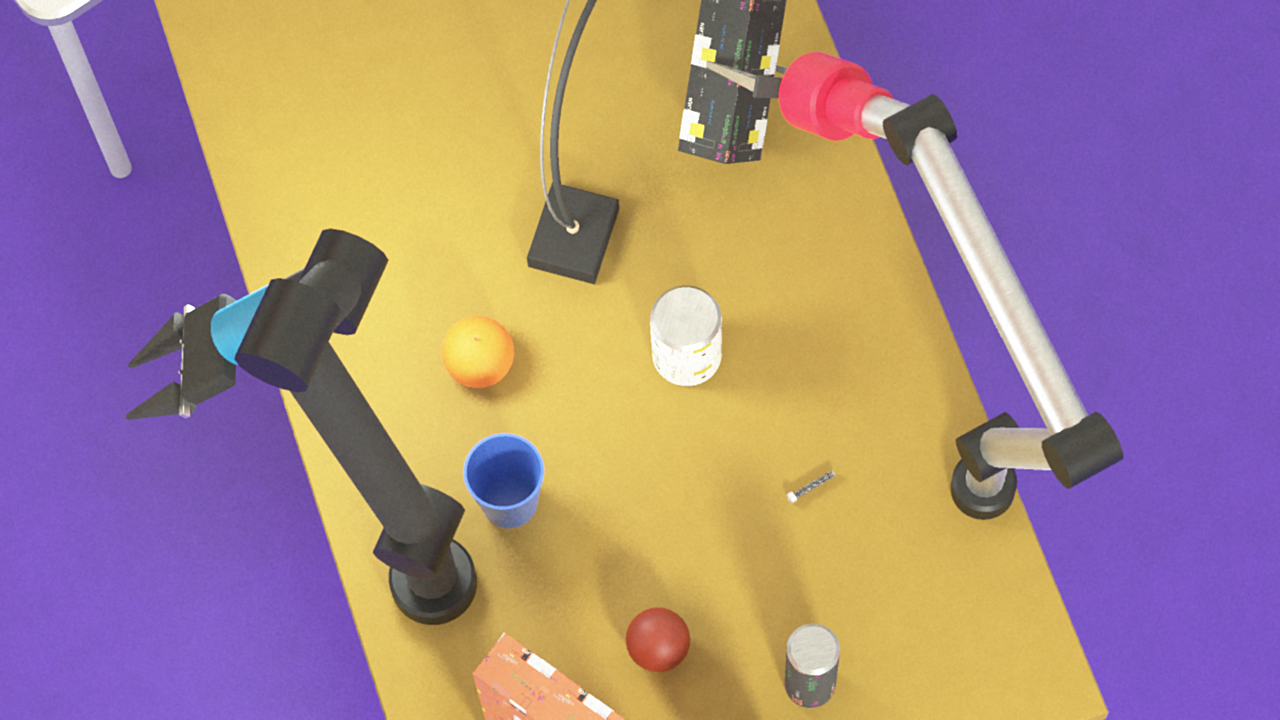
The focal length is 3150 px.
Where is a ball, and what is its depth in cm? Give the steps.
Location: (658, 639)
Edges: (658, 607), (658, 671)
Apparent size = 671 − 607 = 64 px
Actual size ≈ 6.5 cm
Depth = focal length × actual size ÷ apparent size = 3150 × 6.5 ÷ 64 = 319.9 cm
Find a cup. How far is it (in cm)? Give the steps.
Location: (505, 478)
Edges: (481, 440), (533, 514)
Apparent size = √((533 − 481)² + (514 − 440)²) = 90 px
Actual size ≈ 9.4 cm
Depth = focal length × actual size ÷ apparent size = 3150 × 9.4 ÷ 90 = 329.0 cm
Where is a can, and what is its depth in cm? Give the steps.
Location: (811, 665)
Edges: (786, 664), (837, 667)
Apparent size = √((837 − 786)² + (667 − 664)²) = 51 px
Actual size ≈ 5.0 cm
Depth = focal length × actual size ÷ apparent size = 3150 × 5.0 ÷ 51 = 308.8 cm
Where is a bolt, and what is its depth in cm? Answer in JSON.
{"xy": [809, 487], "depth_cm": 331.6}
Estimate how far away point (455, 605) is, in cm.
325.1
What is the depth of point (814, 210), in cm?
344.2
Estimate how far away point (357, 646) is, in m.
3.898
